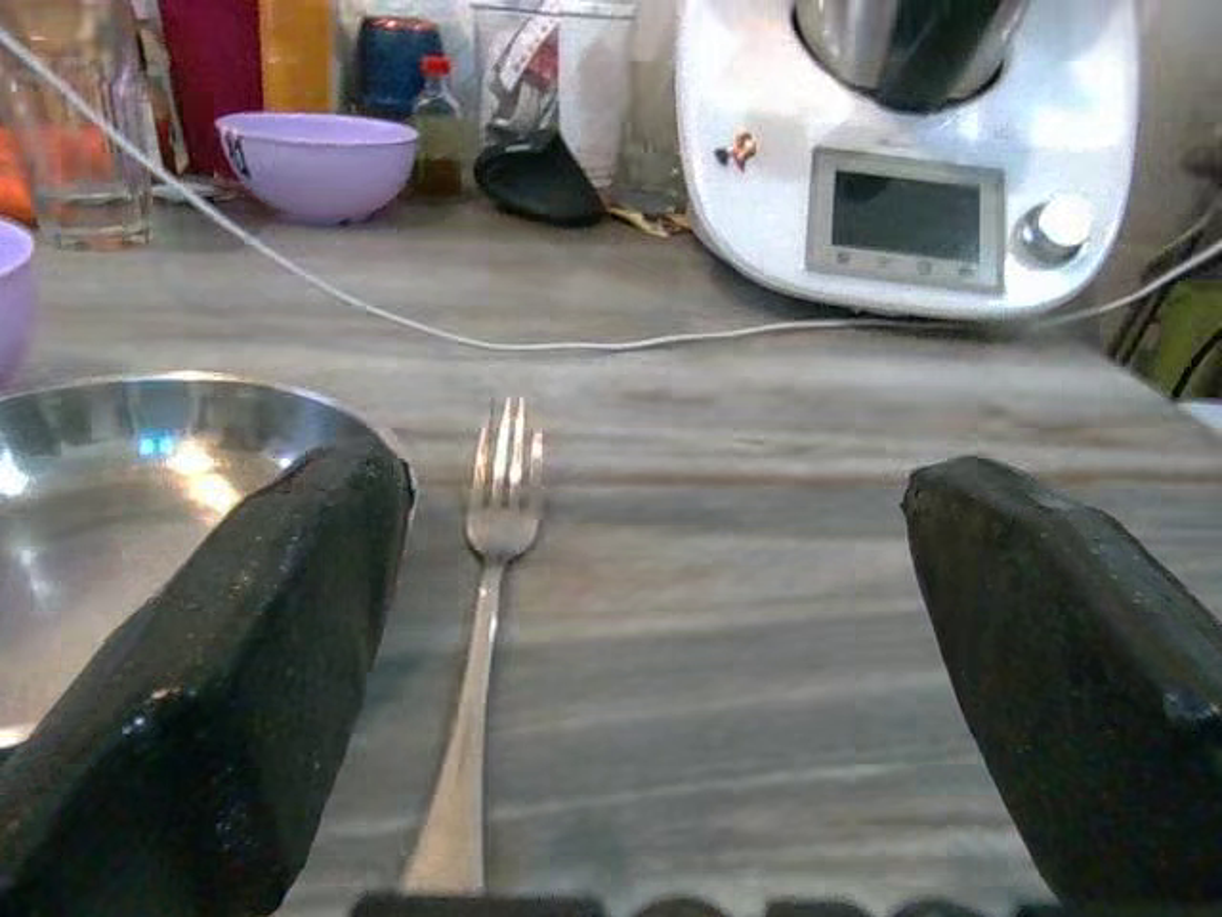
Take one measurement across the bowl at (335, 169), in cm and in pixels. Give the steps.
Physical size ≈ 11.6 cm
Endpoints: (233, 169), (409, 169)
Size in the image = 409 - 233 = 176 px
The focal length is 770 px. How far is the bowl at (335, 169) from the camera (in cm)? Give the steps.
Depth = focal length * physical size / size in the image = 770 * 11.6 / 176 = 50.8 cm
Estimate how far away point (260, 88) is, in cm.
60.8
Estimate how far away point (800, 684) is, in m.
0.208
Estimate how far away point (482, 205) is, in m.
0.654
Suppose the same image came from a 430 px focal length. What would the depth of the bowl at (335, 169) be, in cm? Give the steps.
Depth = focal length * physical size / size in the image = 430 * 11.6 / 176 = 28.3 cm
